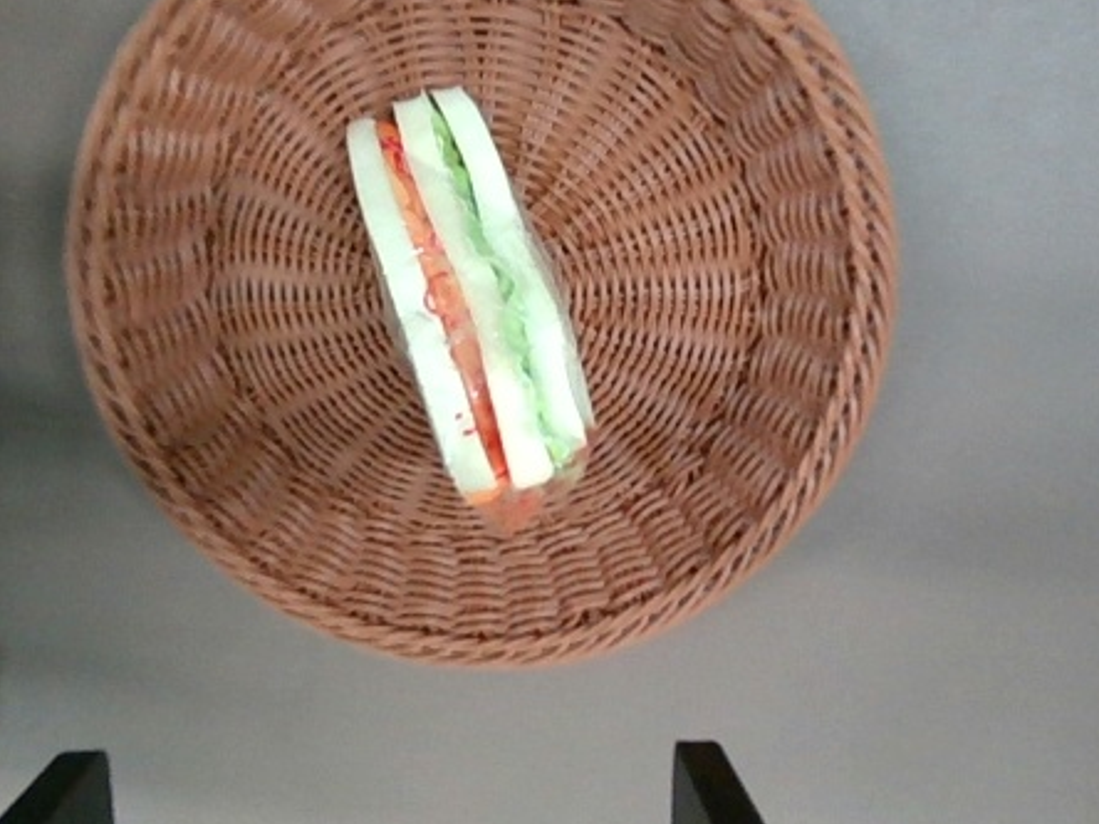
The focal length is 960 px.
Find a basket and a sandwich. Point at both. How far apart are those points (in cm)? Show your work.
Basket: at (674, 107), depth ≈ 35.6 cm
Sandwich: at (476, 305), depth ≈ 30.0 cm
Gap across the image ≈ 10.8 cm
Depth gap = 35.6 - 30.0 = 5.6 cm
Straight-line distance = sqrt(gap across the image^2 + depth gap^2) = sqrt(10.8^2 + 5.6^2) = 12.2 cm
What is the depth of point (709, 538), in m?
0.39
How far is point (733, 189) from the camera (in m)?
0.37
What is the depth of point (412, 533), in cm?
42.0
